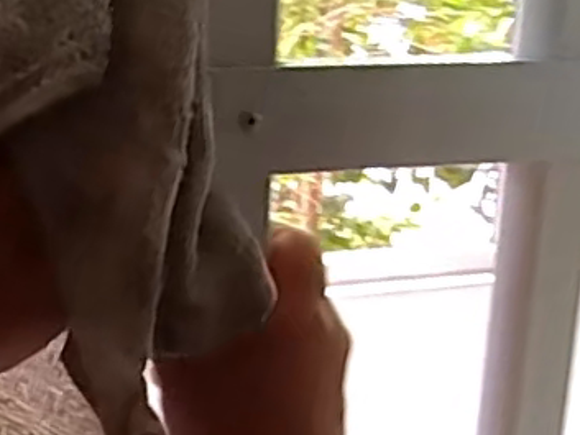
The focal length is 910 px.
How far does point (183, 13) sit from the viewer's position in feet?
0.888

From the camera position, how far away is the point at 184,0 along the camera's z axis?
273 millimetres

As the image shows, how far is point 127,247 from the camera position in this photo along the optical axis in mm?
246

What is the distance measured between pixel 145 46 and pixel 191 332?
86 mm

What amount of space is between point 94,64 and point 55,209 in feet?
0.137

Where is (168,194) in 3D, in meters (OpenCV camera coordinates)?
(-0.034, -0.007, 0.256)

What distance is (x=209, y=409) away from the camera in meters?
0.314

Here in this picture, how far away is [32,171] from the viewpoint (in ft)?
0.825

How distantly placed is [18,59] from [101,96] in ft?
0.091

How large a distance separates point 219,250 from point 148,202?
0.038 meters

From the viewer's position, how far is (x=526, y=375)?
1.302 ft

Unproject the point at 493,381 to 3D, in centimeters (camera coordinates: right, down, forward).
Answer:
(8.5, 7.0, 40.9)

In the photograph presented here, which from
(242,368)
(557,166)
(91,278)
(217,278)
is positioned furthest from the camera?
(557,166)

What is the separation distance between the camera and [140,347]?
0.245 metres

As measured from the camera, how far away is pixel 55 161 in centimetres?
25.4

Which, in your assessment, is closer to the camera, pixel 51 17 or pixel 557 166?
pixel 51 17

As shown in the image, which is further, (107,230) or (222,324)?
(222,324)

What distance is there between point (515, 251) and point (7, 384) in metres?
0.212

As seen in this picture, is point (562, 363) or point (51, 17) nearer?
point (51, 17)

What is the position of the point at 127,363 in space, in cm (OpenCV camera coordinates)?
(-4.4, 3.9, 24.2)

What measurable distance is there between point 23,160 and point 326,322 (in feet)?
0.406

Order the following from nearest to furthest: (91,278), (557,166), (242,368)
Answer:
(91,278), (242,368), (557,166)

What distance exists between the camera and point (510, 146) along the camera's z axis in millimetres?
382
